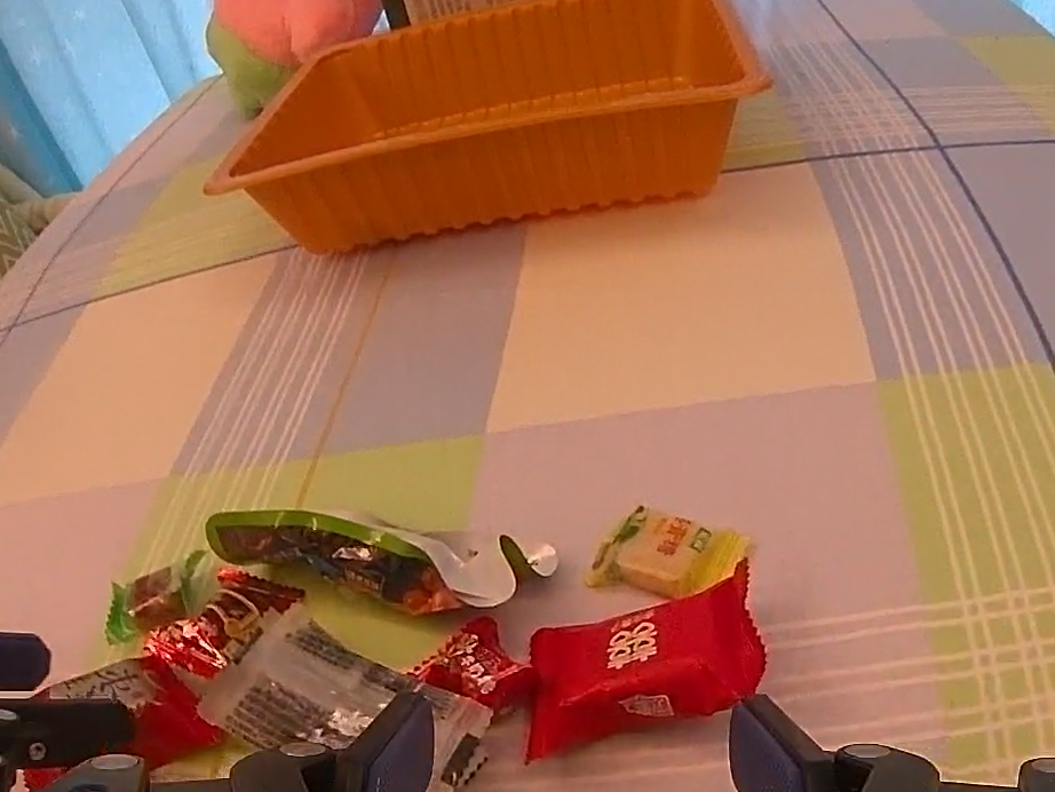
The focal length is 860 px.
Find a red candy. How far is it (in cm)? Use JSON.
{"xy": [682, 658], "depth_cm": 21.1}
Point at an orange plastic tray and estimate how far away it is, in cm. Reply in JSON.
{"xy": [561, 74], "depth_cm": 49.9}
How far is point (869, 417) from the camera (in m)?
0.288
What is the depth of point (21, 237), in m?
1.054
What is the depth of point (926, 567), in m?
0.244
